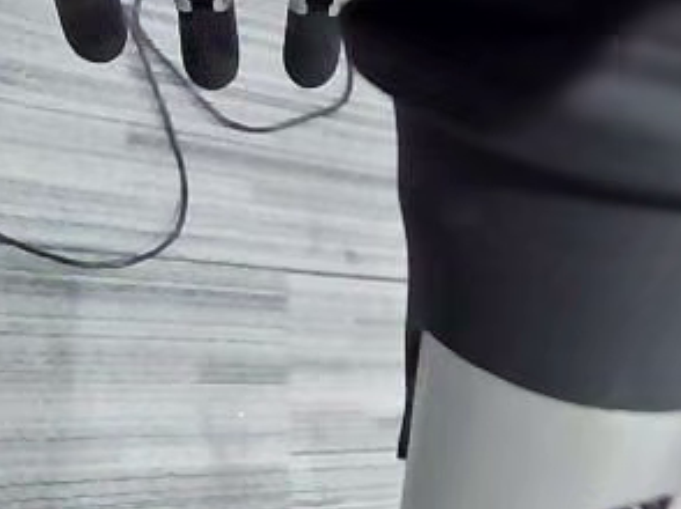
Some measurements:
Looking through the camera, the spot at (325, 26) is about 17.1 cm away.
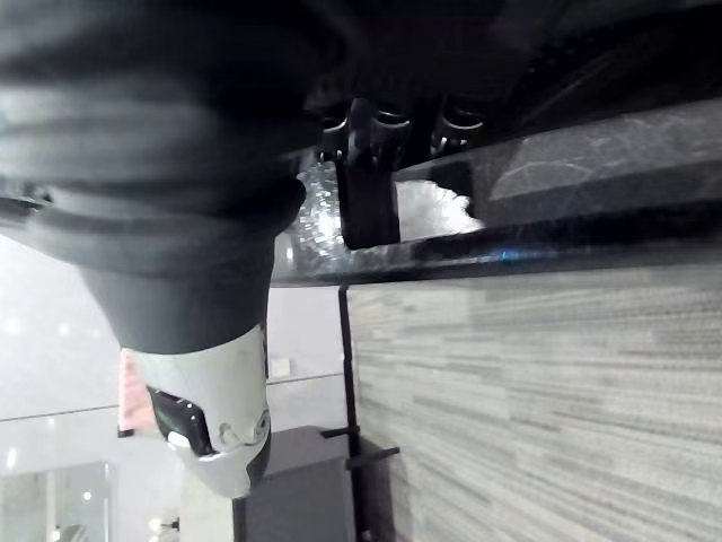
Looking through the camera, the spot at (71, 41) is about 7.9 cm away.
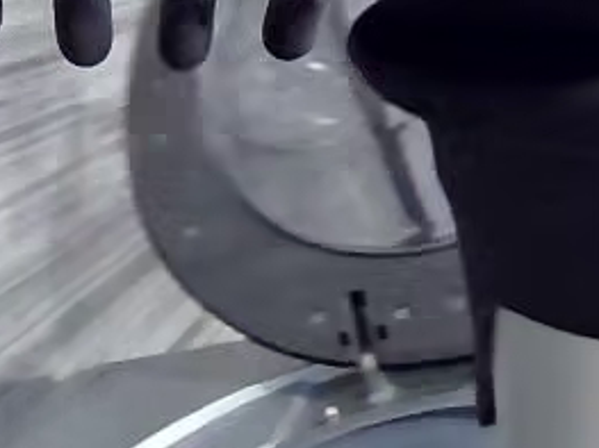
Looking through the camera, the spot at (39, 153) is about 70.8 cm away.
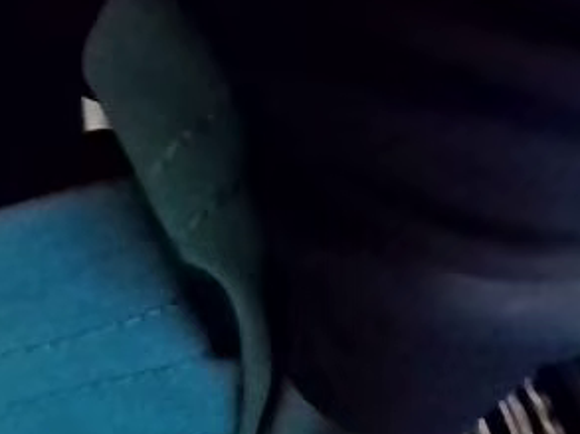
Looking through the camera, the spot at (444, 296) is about 9.8 cm away.
